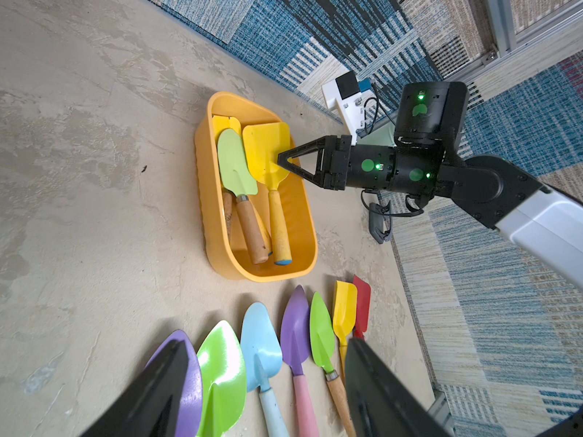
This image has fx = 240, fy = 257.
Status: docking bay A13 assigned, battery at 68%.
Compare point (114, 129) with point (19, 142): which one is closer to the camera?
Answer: Point (19, 142).
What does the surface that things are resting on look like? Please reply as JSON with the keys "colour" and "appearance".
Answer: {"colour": "grey-beige", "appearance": "mottled, like concrete"}
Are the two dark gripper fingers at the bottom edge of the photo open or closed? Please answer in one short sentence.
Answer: The gripper is open.
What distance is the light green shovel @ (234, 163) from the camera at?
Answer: 33.3 cm.
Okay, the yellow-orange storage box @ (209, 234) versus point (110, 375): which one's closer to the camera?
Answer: Point (110, 375).
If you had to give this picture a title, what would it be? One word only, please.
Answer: Trowels
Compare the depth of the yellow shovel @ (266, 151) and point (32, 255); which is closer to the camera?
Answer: Point (32, 255).
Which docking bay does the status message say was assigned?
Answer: Docking bay A13
